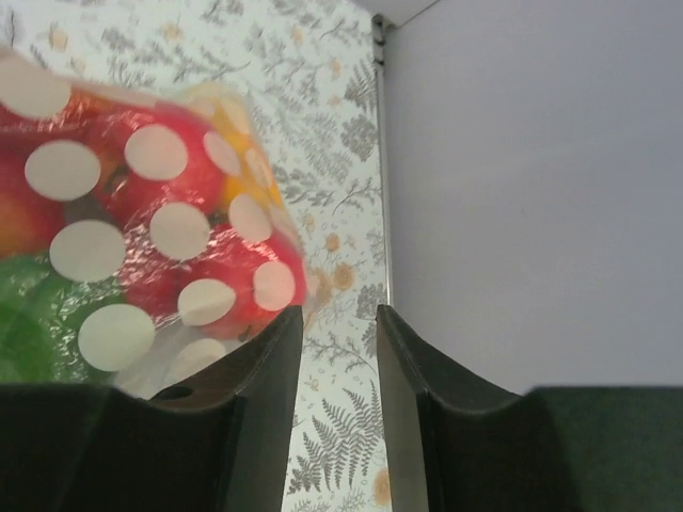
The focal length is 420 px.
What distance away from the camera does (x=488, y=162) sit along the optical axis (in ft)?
1.548

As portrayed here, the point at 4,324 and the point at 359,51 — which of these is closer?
the point at 4,324

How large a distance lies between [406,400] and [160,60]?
1.194ft

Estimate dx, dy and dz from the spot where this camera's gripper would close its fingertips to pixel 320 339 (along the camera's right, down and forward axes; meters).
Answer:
(-0.020, 0.061, 0.274)

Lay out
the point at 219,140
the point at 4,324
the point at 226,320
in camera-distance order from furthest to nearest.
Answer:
the point at 219,140 → the point at 226,320 → the point at 4,324

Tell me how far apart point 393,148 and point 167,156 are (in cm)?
40.2

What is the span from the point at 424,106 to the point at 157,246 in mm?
437

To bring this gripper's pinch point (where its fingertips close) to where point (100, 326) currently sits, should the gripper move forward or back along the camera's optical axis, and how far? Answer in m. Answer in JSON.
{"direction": "forward", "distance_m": 0.033}

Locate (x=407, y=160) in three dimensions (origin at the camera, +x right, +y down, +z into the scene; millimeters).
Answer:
(86, -132, 553)

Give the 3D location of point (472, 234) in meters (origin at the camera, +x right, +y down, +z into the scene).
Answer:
(0.149, -0.030, 0.480)

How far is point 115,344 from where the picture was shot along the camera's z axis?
0.185 m

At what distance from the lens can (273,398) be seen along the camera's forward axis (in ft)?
0.259

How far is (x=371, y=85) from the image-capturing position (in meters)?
0.530

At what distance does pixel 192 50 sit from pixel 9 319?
11.03 inches

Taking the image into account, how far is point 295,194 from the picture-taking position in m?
0.422

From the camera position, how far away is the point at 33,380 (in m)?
0.168

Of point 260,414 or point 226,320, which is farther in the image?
point 226,320

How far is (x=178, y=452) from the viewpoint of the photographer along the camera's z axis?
44mm

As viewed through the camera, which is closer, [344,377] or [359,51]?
[344,377]

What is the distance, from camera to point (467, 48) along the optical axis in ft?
1.648

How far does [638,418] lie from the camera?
3.2 cm

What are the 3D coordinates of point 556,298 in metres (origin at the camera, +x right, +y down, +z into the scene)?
(0.211, 0.037, 0.410)

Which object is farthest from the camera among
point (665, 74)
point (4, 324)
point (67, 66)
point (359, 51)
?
point (359, 51)

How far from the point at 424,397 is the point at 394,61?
599mm

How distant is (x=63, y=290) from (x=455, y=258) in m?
0.404

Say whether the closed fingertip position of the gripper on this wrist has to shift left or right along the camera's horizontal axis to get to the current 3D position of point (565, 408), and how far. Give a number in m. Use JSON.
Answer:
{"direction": "right", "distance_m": 0.019}

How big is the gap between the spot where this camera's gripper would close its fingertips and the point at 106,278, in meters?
0.112
